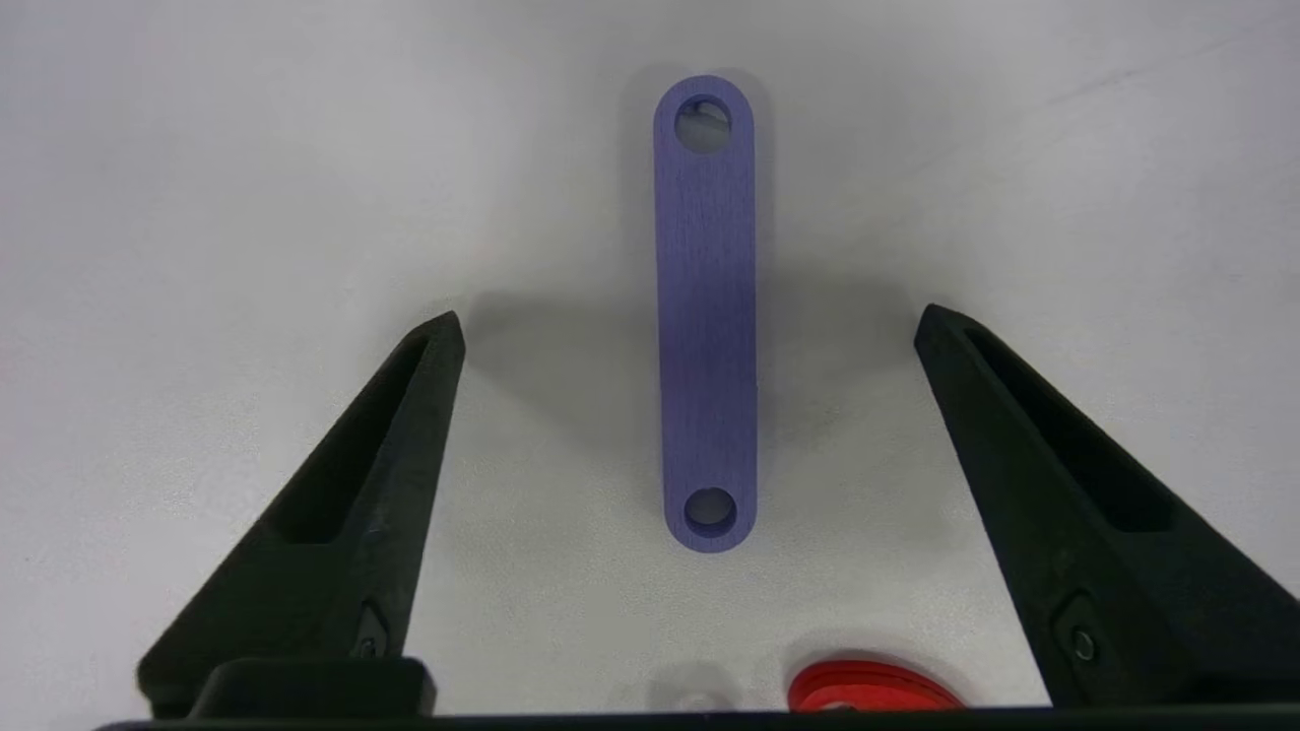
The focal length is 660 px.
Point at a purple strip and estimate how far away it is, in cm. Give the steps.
Position in the image: (702, 181)
Edges: (703, 76), (708, 551)
Size in pixels = sqrt((708 - 703)^2 + (551 - 76)^2) = 475 px
Real size ≈ 8.8 cm
Depth = focal length * real size / size in pixels = 660 * 8.8 / 475 = 12.2 cm
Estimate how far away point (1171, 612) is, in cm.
6.5
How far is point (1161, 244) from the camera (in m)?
0.122
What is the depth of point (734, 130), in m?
0.116
